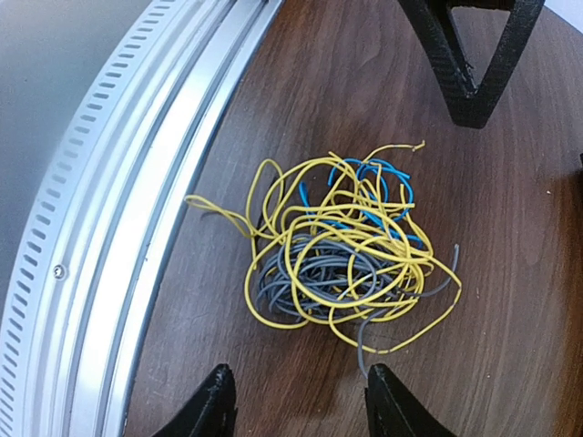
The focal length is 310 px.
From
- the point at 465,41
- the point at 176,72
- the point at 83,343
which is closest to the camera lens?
the point at 83,343

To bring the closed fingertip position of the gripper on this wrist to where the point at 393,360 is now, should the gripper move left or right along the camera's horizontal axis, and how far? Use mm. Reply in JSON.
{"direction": "right", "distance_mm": 62}

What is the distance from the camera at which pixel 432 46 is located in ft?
0.336

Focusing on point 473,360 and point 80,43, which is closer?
point 473,360

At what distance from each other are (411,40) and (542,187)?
0.598 feet

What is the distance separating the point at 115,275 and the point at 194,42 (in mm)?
195

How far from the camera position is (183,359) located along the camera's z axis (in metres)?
0.173

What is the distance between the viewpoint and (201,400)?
0.069 m

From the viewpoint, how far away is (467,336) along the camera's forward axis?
0.186m

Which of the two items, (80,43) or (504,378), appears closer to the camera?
(504,378)

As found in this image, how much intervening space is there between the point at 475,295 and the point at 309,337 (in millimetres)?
124

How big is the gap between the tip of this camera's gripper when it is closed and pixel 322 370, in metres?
0.096

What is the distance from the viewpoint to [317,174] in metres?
0.205

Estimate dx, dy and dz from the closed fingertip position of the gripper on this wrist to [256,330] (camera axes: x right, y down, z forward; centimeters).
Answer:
(-2.6, 1.5, 8.8)

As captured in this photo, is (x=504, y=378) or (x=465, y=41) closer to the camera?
(x=504, y=378)

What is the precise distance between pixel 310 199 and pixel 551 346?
0.805 feet

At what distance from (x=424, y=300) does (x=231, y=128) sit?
0.583ft

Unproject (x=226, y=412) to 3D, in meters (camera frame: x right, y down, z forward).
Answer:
(-0.022, 0.062, 0.082)

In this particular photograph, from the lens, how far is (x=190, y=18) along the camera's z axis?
229mm

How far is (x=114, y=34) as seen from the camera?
0.731 ft

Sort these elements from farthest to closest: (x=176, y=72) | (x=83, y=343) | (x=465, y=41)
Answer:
(x=465, y=41) > (x=176, y=72) > (x=83, y=343)

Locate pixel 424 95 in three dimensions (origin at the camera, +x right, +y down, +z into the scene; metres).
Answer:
(0.106, -0.101, 0.228)

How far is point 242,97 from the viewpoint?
21.5 cm

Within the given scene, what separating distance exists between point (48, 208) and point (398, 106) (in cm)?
28.4

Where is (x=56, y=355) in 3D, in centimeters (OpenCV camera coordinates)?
(-17.3, 10.1, 16.1)

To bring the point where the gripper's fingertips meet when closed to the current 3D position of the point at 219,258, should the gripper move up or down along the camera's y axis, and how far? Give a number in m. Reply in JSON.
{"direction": "up", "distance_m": 0.029}

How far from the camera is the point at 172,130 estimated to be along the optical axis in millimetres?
205
